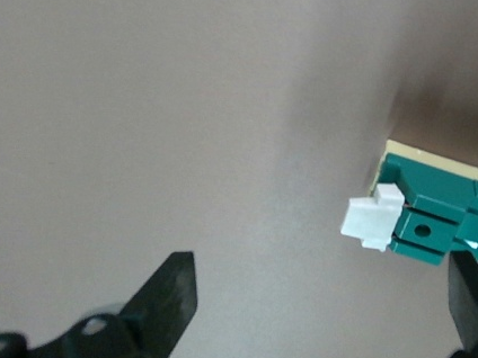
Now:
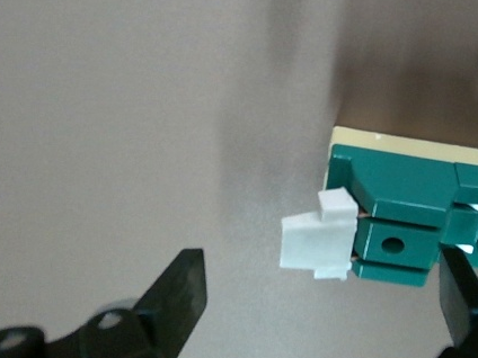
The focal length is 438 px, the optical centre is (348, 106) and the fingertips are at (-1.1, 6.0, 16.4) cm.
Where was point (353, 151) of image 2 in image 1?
[401, 159]
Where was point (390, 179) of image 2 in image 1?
[427, 183]
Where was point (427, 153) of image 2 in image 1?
[455, 170]
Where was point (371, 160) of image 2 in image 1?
[414, 168]
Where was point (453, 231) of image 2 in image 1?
[466, 228]
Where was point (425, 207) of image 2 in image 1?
[451, 207]
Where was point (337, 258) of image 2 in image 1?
[382, 234]
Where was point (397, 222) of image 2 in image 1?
[429, 214]
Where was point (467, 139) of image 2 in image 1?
out of view
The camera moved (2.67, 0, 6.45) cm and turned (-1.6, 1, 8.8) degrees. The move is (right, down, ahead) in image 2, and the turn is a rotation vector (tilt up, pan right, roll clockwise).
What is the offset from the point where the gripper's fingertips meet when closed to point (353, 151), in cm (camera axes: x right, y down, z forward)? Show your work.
Match in image 1: (401, 159)
Lens distortion: small
Corrected for the turn = (401, 159) rotated by (1.6, -1, -8.8) degrees = (400, 138)
Disparity in x = 400 − 353 = 47 px
Pixels from centre = 400 − 348 = 52 px
Depth = (focal length × move right − pixels from centre × move ahead) / disparity = (438 × 2.67 − 52 × 6.45) / 47 = (1169.46 − 335.4) / 47 = 834.06 / 47 = 17.7 cm
Right of the camera = (x − centre x) × depth / focal length = (353 − 348) × 17.7 / 438 = 0.2 cm
Down from the camera = (y − centre y) × depth / focal length = (151 − 106) × 17.7 / 438 = 1.8 cm
From the fingertips = (right, down, depth) − fingertips = (0.2, 1.8, 17.7) − (-1.1, 6.0, 16.4) = (1.3, -4.2, 1.3) cm
If I closed now, would that point be between the fingertips? no
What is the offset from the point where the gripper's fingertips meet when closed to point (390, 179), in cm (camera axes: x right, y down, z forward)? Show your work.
Match in image 1: (427, 183)
Lens distortion: small
Corrected for the turn = (427, 183) rotated by (1.6, -1, -8.8) degrees = (429, 158)
Disparity in x = 429 − 390 = 39 px
Pixels from centre = 429 − 348 = 81 px
Depth = (focal length × move right − pixels from centre × move ahead) / disparity = (438 × 2.67 − 81 × 6.45) / 39 = (1169.46 − 522.45) / 39 = 647.01 / 39 = 16.6 cm
Right of the camera = (x − centre x) × depth / focal length = (390 − 348) × 16.6 / 438 = 1.6 cm
Down from the camera = (y − centre y) × depth / focal length = (179 − 106) × 16.6 / 438 = 2.8 cm
From the fingertips = (right, down, depth) − fingertips = (1.6, 2.8, 16.6) − (-1.1, 6.0, 16.4) = (2.7, -3.2, 0.2) cm
If I closed now, would that point be between the fingertips? no
